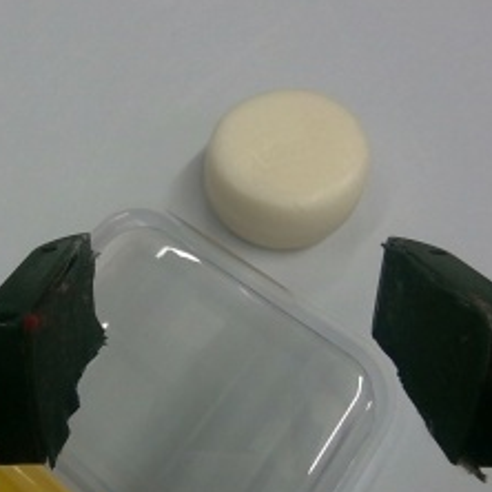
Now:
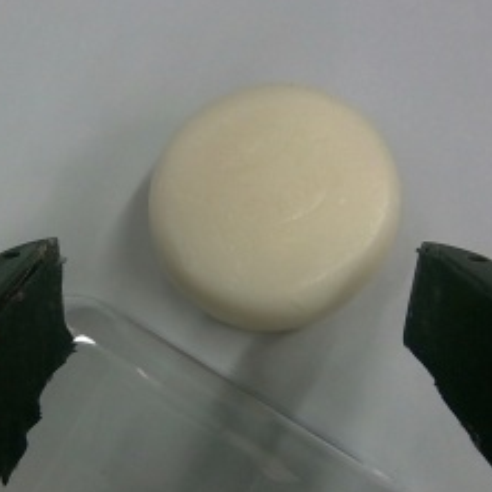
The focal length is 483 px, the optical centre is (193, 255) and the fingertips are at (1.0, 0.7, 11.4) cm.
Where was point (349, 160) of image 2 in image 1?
[337, 133]
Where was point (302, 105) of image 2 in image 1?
[308, 102]
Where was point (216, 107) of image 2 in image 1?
[252, 99]
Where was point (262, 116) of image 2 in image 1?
[281, 109]
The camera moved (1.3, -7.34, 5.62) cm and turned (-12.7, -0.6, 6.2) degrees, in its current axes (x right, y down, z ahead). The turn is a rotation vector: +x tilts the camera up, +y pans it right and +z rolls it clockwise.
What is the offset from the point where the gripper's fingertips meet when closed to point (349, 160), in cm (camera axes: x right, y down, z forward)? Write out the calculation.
In image 1: (337, 133)
Lens distortion: small
With the camera's turn undone = (337, 133) rotated by (12.7, 0.6, -6.2) degrees = (334, -7)
Parallax in y = -7 - 160 = -167 px
Pixels from centre = -7 - 255 = -262 px
Depth = (focal length · move down - pixels from centre · move ahead) / parallax = (483 · (-7.34) - (-262) · 5.62) / (-167) = (-3545.22 - (-1472.44)) / (-167) = -2072.78 / (-167) = 12.4 cm
Right of the camera = (x - centre x) · depth / focal length = (349 - 193) · 12.4 / 483 = 4.0 cm
Down from the camera = (y - centre y) · depth / focal length = (160 - 255) · 12.4 / 483 = -2.4 cm
Offset = (right, down, depth) - fingertips = (4.0, -2.4, 12.4) - (1.0, 0.7, 11.4) = (3.0, -3.1, 1.0) cm
Between the fingers? no
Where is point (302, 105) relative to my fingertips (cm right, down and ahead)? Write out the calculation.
In image 1: (308, 102)
Lens distortion: small
With the camera's turn undone = (308, 102) rotated by (12.7, 0.6, -6.2) degrees = (301, -41)
Parallax in y = -41 - 105 = -146 px
Pixels from centre = -41 - 255 = -296 px
Depth = (focal length · move down - pixels from centre · move ahead) / parallax = (483 · (-7.34) - (-296) · 5.62) / (-146) = (-3545.22 - (-1663.52)) / (-146) = -1881.7 / (-146) = 12.9 cm
Right of the camera = (x - centre x) · depth / focal length = (302 - 193) · 12.9 / 483 = 2.9 cm
Down from the camera = (y - centre y) · depth / focal length = (105 - 255) · 12.9 / 483 = -4.0 cm
Offset = (right, down, depth) - fingertips = (2.9, -4.0, 12.9) - (1.0, 0.7, 11.4) = (1.9, -4.7, 1.5) cm
Between the fingers? no
